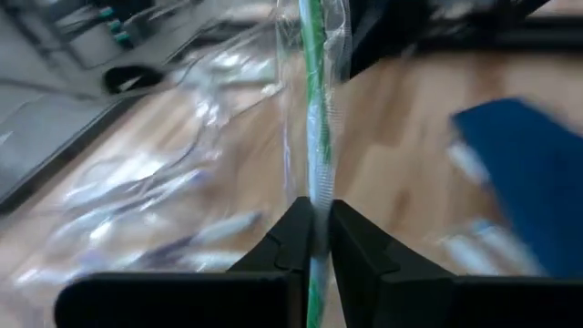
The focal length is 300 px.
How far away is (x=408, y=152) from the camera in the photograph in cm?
31.7

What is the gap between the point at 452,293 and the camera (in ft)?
0.114

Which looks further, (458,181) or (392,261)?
(458,181)

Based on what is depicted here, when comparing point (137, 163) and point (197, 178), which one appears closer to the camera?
point (197, 178)

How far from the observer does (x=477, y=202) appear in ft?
0.861

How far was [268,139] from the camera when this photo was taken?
37.9cm

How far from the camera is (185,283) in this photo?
35 mm

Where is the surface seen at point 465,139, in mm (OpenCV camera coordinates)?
(181, -28, 307)

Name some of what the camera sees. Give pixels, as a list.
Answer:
- green-handled toothbrush (314, 109)

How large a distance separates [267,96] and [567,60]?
0.385m

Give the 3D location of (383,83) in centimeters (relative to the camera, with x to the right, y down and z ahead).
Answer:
(12.4, -11.5, 40.6)

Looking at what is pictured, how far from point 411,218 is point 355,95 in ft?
0.651

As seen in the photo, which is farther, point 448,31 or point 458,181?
point 448,31

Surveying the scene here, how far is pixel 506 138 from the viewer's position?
295 millimetres

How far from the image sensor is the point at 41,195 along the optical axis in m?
0.400

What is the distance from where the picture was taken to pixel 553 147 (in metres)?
0.280

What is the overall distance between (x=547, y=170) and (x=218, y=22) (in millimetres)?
619

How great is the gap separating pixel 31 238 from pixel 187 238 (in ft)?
0.709
